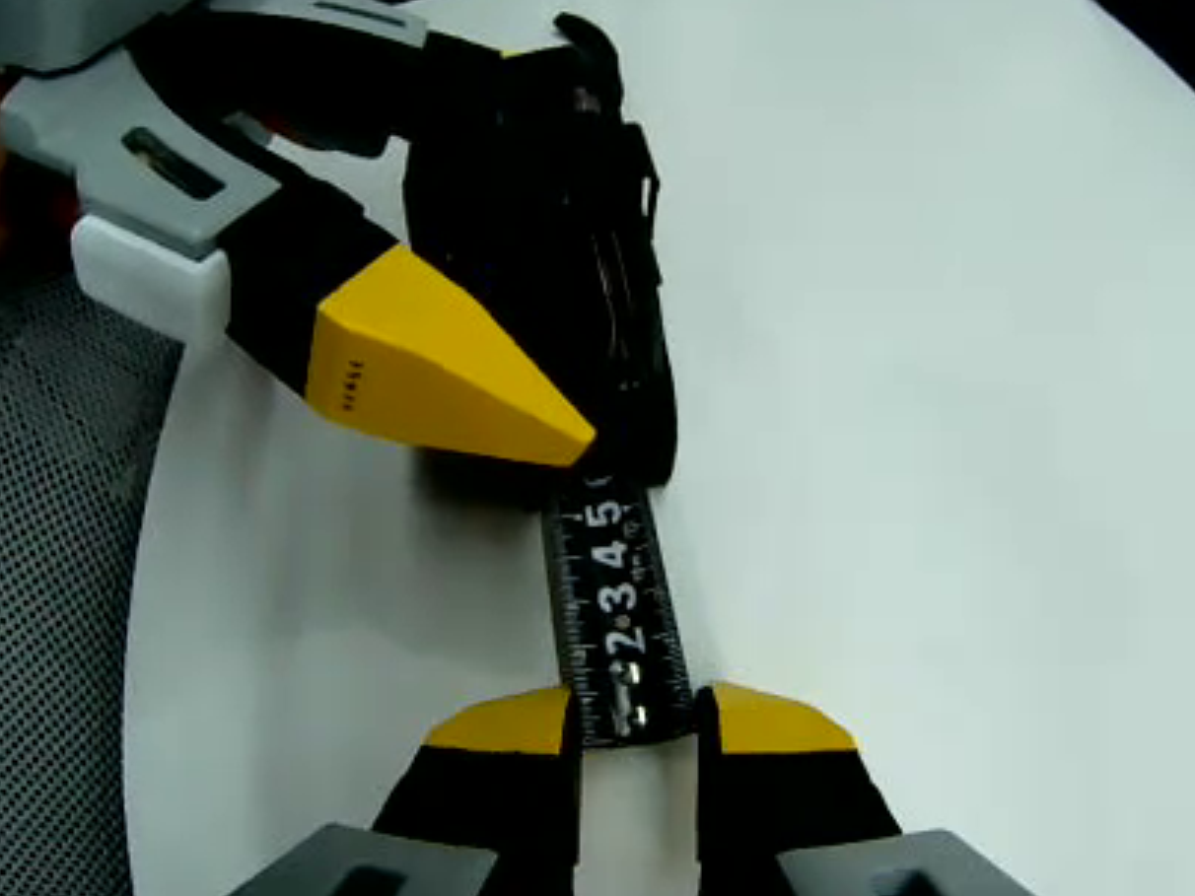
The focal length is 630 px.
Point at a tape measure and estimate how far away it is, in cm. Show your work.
Location: (616, 631)
Opposite edges: (554, 625), (670, 600)
Apparent size = sqrt((670 - 554)^2 + (625 - 600)^2) = 119 px
Real size ≈ 2.3 cm
Distance = focal length * real size / apparent size = 630 * 2.3 / 119 = 12.2 cm
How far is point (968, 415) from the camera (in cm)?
15.6
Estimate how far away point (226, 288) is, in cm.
9.3
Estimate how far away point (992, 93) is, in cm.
23.9
